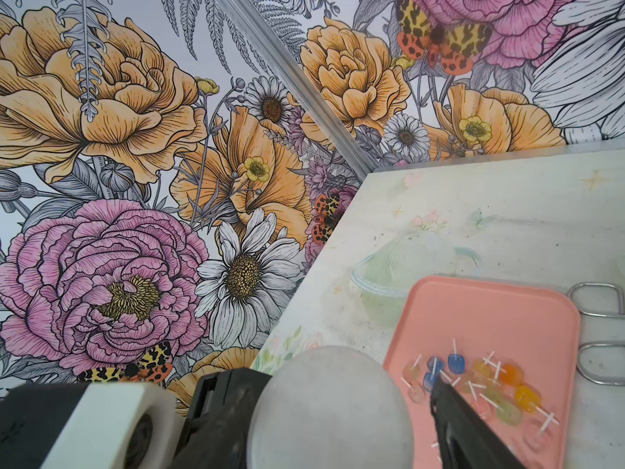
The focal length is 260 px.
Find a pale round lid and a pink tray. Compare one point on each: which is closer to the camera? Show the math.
Pale round lid: at (332, 412), depth ≈ 7.8 cm
Pink tray: at (520, 321), depth ≈ 33.0 cm
Comparison: 7.8 < 33.0
Closer to the camera: pale round lid
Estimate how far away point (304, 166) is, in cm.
71.8
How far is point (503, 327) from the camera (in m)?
0.339
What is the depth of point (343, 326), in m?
0.529
